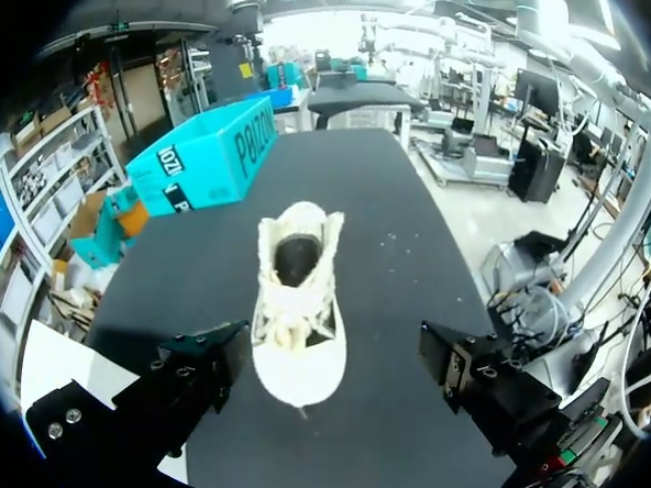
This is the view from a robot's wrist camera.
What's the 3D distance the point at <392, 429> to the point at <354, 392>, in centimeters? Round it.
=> About 6 centimeters
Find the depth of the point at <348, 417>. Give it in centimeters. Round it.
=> About 18 centimeters
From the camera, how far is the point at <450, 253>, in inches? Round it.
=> About 12 inches
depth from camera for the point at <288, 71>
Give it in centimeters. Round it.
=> About 156 centimeters
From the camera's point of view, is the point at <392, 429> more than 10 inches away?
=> Nope
